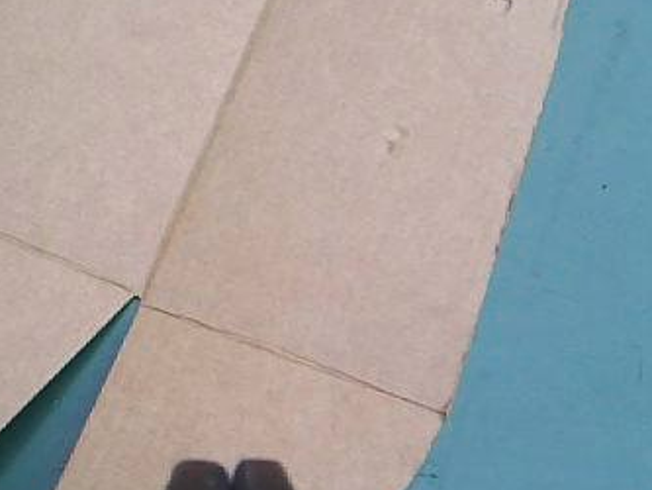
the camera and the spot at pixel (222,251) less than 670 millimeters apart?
Yes.

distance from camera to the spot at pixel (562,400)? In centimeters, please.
27.9 centimeters.

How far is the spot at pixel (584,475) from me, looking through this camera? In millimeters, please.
270 millimeters.

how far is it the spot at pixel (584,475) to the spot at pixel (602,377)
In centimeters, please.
3.0 centimeters.

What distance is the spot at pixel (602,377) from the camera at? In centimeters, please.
28.4 centimeters.

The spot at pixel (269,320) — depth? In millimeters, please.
264 millimeters.

